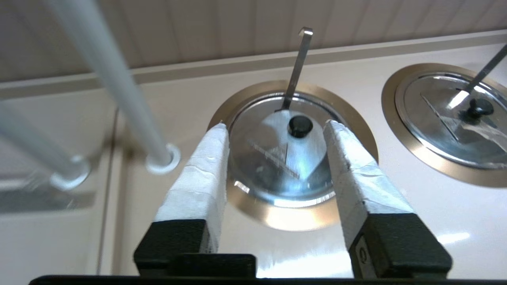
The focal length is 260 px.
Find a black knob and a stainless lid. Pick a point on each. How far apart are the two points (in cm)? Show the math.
Black knob: pixel (299, 126), depth ~ 46.6 cm
Stainless lid: pixel (277, 166), depth ~ 44.8 cm
Gap across the image ~ 8.2 cm
Depth gap = 46.6 - 44.8 = 1.8 cm
Distance = sqrt(gap across the image**2 + depth gap**2) = sqrt(8.2**2 + 1.8**2) = 8.4 cm
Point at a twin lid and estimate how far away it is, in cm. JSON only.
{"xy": [435, 122], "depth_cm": 49.5}
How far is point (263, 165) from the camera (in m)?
0.451
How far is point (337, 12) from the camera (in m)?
0.537
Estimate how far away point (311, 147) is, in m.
0.468
